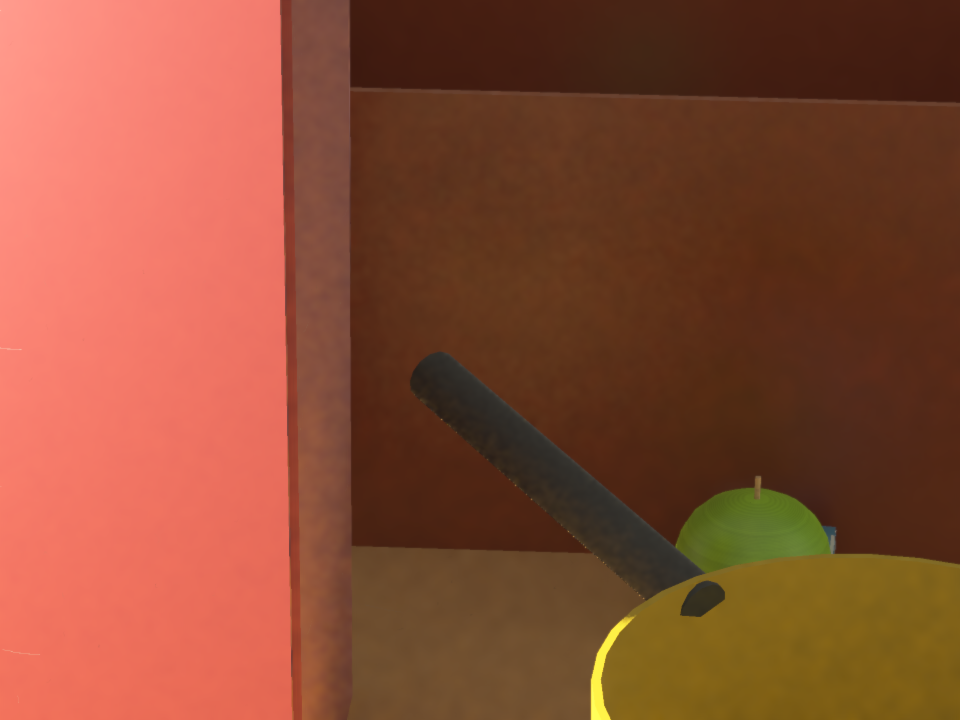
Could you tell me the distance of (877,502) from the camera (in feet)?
3.836

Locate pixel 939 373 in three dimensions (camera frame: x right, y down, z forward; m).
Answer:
(0.206, 0.006, 1.143)

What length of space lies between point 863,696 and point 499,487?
26.5 centimetres

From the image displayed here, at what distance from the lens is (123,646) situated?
882mm

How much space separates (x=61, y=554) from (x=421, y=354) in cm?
31.0

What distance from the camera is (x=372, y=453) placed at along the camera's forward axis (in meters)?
1.170

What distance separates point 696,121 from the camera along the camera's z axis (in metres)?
1.102

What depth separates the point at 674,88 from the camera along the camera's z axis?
136.0 centimetres

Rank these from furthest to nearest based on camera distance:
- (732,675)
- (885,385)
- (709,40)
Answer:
(709,40)
(885,385)
(732,675)

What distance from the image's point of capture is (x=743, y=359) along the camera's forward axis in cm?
114.4

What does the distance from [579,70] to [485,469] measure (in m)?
0.282

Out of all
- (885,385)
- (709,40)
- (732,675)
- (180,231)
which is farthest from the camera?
(709,40)

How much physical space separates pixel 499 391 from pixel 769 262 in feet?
0.443

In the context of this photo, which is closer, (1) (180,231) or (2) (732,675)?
(1) (180,231)

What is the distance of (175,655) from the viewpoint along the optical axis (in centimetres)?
88.2

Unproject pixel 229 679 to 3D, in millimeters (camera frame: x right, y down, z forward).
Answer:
(-87, 111, 885)

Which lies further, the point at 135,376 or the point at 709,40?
the point at 709,40

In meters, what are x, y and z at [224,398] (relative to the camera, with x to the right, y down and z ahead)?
(-0.084, 0.013, 0.843)

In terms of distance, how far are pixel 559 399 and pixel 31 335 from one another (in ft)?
1.203

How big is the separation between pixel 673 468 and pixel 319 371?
304 millimetres

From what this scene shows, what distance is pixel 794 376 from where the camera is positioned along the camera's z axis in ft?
3.761

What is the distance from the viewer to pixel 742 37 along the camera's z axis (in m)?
1.348

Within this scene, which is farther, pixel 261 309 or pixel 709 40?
pixel 709 40
